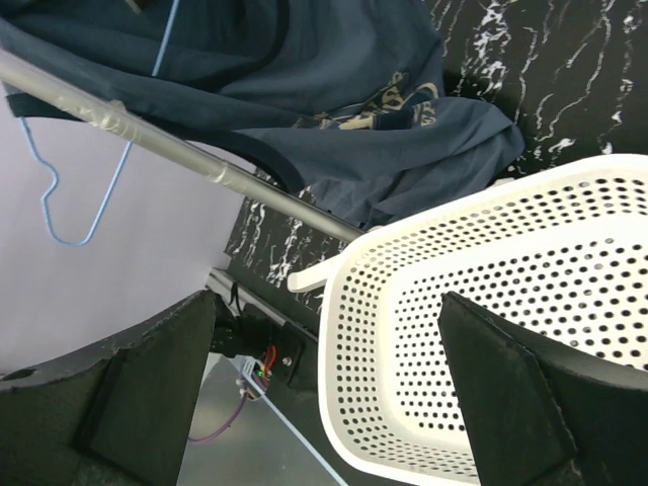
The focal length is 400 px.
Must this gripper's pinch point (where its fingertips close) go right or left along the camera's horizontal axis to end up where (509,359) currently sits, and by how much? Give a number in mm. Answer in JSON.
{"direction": "right", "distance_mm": 43}

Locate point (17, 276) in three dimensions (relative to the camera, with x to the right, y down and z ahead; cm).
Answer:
(-56.0, 5.3, 70.7)

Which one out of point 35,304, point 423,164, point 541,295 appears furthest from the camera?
point 35,304

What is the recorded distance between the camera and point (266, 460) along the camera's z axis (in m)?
0.602

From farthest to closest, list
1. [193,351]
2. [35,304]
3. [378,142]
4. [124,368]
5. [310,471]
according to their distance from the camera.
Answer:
[35,304]
[310,471]
[378,142]
[193,351]
[124,368]

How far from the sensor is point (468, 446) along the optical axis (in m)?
0.378

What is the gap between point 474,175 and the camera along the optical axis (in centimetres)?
44.7

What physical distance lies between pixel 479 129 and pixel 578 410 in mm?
436

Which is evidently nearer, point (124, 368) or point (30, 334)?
point (124, 368)

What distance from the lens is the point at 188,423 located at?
4.82 inches

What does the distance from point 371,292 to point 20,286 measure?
25.63 inches

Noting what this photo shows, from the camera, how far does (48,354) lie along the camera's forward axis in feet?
2.513

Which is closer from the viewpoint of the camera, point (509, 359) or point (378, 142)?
point (509, 359)

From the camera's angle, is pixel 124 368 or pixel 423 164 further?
pixel 423 164

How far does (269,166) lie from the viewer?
39.3cm

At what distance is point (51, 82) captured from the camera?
0.932 feet

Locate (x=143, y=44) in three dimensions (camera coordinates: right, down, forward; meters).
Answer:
(-0.155, -0.171, 0.330)

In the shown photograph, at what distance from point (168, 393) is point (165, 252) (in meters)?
0.809

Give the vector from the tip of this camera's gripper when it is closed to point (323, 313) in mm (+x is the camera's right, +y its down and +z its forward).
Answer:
(-4, 58, 316)

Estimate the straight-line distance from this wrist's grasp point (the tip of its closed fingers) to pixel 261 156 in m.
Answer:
0.268

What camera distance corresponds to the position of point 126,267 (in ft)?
2.669

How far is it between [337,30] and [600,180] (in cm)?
28.0

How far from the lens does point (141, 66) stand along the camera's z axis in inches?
13.11

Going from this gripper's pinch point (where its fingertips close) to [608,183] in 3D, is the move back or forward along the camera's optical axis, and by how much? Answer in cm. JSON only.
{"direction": "forward", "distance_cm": 15.0}

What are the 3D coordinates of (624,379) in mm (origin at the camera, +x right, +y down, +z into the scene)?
(50, 22, 66)

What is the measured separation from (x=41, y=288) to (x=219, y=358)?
1.166 feet

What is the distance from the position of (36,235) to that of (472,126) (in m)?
0.747
